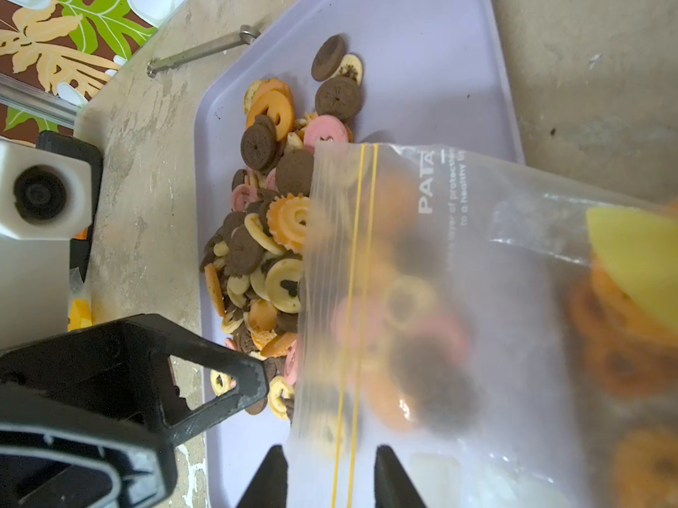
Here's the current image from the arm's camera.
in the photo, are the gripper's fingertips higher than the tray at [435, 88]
no
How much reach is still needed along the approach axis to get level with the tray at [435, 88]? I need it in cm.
15 cm
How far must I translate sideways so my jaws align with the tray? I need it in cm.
right 6 cm
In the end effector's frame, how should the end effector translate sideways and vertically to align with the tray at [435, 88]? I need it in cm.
right 6 cm, up 10 cm
